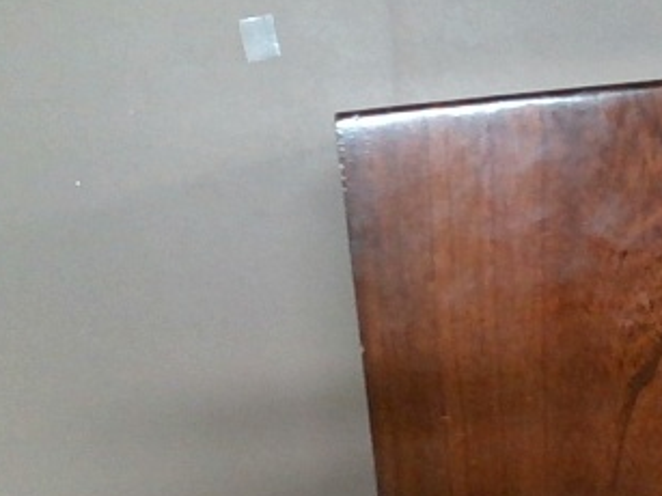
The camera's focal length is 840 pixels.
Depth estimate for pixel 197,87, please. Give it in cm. Depth: 60.5 centimetres.
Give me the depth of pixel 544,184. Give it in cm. 38.9 centimetres or so.
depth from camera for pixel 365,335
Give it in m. 0.399 metres, roughly.
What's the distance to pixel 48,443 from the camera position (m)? Close to 0.632 metres.
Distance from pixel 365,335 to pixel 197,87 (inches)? I get 11.0 inches.
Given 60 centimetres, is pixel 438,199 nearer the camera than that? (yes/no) Yes
